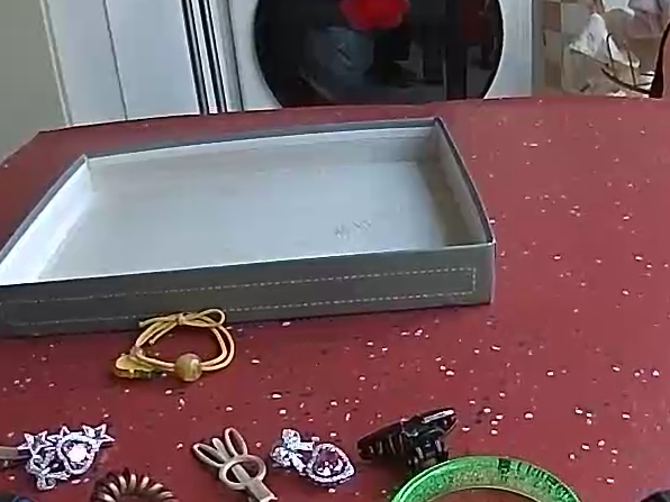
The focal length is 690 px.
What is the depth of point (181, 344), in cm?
35.9
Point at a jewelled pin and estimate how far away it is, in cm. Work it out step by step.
Location: (315, 459)
Opposite edges: (273, 445), (353, 474)
Apparent size = sqrt((353 - 273)**2 + (474 - 445)**2) = 85 px
True size ~ 3.4 cm
Distance from the camera = focal length * true size / apparent size = 690 * 3.4 / 85 = 27.6 cm
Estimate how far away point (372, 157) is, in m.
0.531
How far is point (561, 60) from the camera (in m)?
1.368
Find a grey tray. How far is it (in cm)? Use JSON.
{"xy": [242, 294], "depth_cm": 36.0}
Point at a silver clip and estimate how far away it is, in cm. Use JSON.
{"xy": [56, 452], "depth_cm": 28.5}
